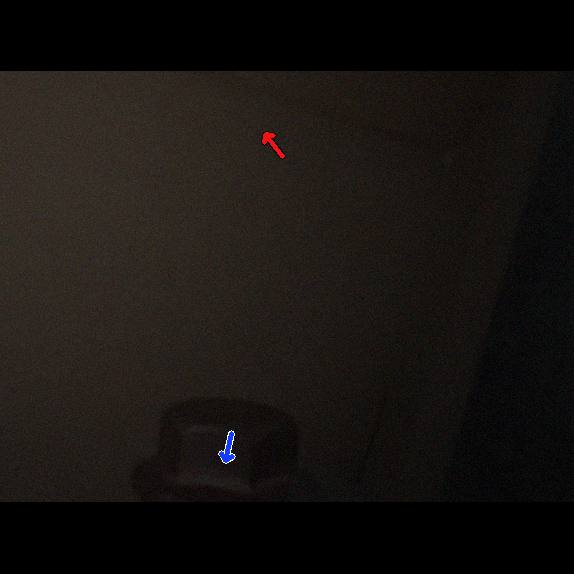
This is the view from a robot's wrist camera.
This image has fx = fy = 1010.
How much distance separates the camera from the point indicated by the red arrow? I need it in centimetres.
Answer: 26.2
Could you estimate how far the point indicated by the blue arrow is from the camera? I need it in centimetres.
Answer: 11.3
